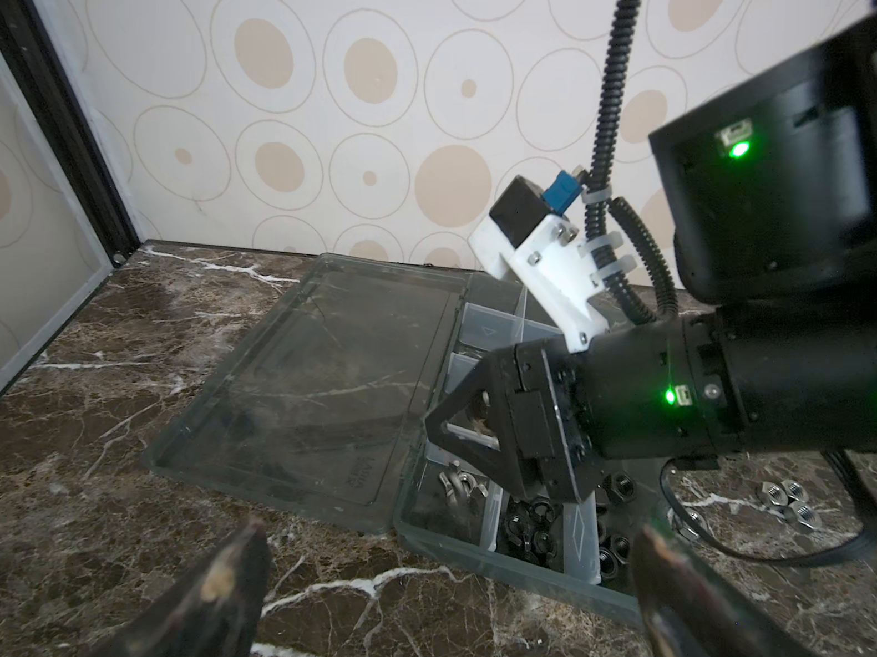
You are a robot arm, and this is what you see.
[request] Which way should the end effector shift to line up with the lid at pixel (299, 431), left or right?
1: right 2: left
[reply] 2
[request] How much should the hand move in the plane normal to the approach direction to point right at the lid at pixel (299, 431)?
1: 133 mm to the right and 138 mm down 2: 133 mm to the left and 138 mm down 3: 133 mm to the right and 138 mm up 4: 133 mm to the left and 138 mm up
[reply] 2
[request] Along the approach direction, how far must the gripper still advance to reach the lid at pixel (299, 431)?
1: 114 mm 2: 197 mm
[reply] 2
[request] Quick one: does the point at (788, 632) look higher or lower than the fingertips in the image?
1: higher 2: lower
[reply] 2
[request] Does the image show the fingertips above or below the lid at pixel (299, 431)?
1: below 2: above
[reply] 1
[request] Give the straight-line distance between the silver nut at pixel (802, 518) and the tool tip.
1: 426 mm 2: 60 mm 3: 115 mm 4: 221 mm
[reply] 1
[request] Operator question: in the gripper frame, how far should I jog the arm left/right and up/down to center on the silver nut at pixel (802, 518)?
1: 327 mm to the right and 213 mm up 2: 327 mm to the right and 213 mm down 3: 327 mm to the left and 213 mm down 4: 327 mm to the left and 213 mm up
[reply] 2
